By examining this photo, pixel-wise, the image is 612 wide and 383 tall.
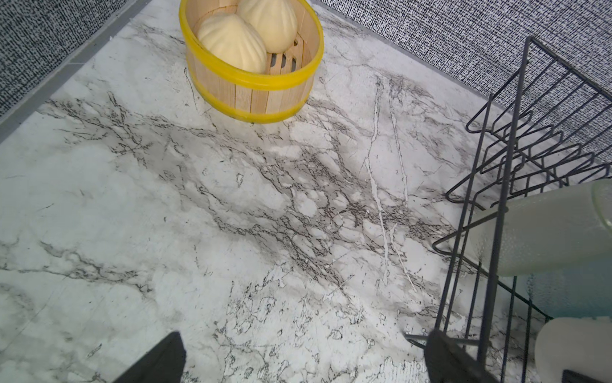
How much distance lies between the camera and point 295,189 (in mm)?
292

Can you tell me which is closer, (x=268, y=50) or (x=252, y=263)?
(x=252, y=263)

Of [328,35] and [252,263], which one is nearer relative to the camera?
[252,263]

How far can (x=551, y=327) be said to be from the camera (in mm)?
242

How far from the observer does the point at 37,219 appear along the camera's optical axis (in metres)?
0.212

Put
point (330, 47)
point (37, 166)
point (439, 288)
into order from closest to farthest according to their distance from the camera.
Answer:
1. point (37, 166)
2. point (439, 288)
3. point (330, 47)

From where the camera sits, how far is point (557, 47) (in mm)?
426

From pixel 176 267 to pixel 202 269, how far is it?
2.4 centimetres

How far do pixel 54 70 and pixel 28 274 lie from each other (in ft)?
0.867

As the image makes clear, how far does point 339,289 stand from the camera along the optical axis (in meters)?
0.260

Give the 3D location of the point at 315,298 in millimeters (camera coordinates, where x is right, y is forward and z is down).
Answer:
(10, 250, 105)

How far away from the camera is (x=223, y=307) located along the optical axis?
223mm

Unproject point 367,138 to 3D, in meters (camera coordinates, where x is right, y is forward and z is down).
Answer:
(0.087, 0.353, -0.069)

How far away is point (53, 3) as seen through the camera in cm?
29.9

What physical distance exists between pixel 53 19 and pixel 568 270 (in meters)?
0.650

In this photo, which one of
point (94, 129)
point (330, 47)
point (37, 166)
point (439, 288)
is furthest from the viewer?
point (330, 47)

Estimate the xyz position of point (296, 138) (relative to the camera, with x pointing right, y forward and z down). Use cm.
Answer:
(-1.2, 32.0, -6.3)

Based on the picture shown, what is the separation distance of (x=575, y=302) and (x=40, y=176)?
1.805ft

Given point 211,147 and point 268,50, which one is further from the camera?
point 268,50

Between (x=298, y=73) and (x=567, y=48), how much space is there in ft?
1.562

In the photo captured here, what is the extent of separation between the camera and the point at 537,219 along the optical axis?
239 mm

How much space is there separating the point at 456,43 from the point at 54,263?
63.4 centimetres

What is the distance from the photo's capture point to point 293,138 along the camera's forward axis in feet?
1.045
